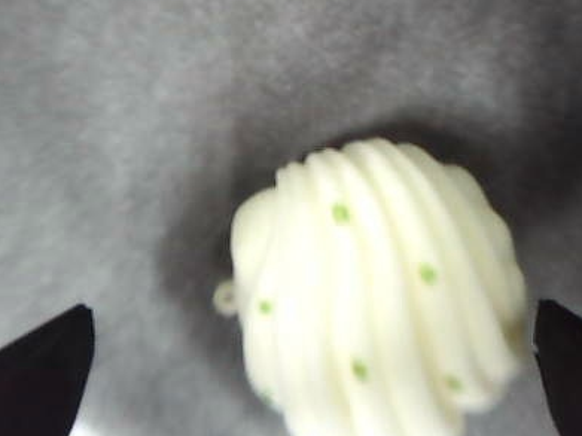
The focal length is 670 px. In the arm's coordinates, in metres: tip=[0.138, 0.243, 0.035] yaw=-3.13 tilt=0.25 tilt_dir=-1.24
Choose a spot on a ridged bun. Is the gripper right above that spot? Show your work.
Ridged bun: at (377, 293)
Where the gripper would land: (319, 325)
Gap right in the image ≈ 0.010 m
Gap up in the image ≈ 0.012 m
Image right, in the arm's axes = (cos(yaw), sin(yaw)) = (cos(-3.13), sin(-3.13)) = (-1.000, -0.012)
Image up, in the arm's axes = (-sin(yaw), cos(yaw)) = (0.012, -1.000)
Move = gap right × image right + gap up × image up = 0.010 × (-1.000, -0.012) + 0.012 × (0.012, -1.000) = (-0.010, -0.012) m
Target = tip + move = (0.138, 0.243) + (-0.010, -0.012) = (0.128, 0.231) m
Distance to move = √((-0.010)² + (-0.012)²) = 0.016 m
Lined up (within 0.02 m)? 0.016 < 0.02, so yes
